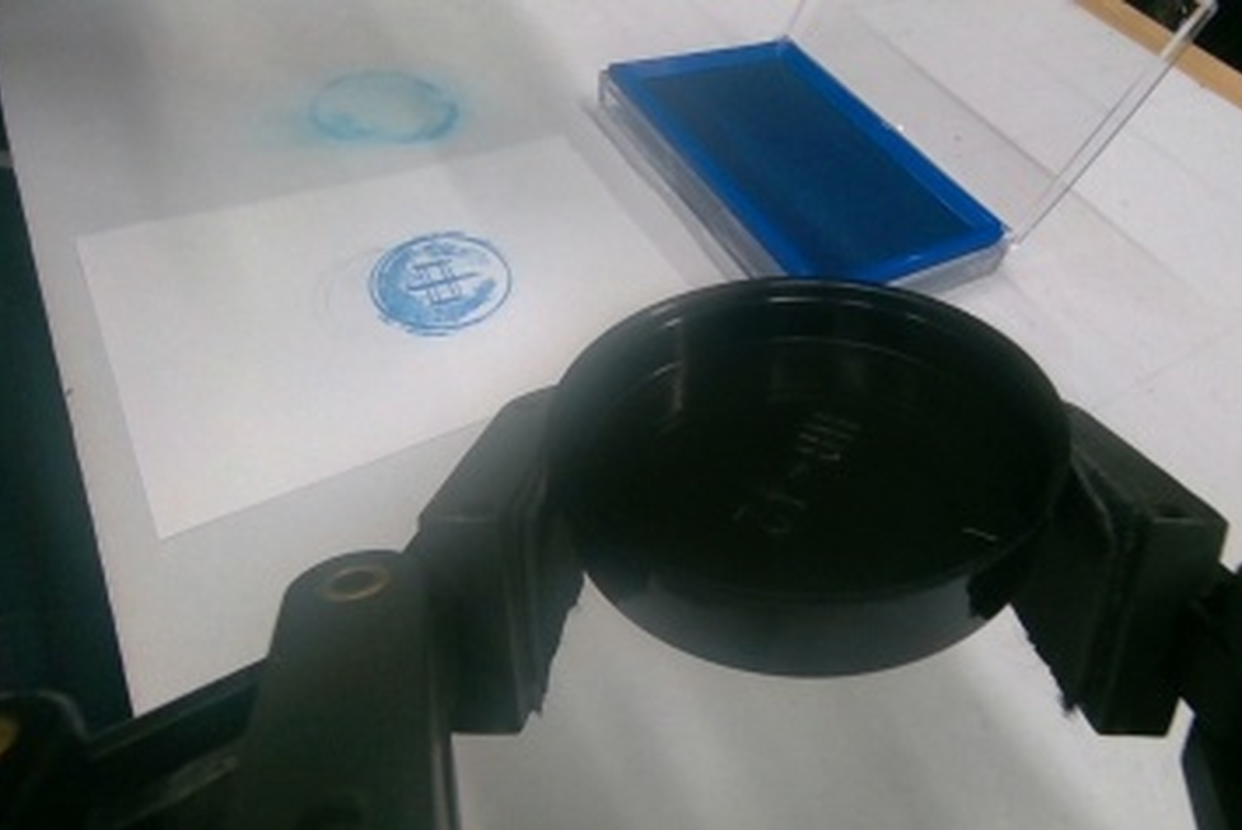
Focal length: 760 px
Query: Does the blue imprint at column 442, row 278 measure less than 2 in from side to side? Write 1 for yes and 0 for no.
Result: 1
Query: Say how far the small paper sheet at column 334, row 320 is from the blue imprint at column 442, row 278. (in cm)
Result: about 3 cm
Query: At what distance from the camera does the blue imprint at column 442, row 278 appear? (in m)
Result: about 0.22 m
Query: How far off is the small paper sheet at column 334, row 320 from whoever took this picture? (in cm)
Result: about 21 cm
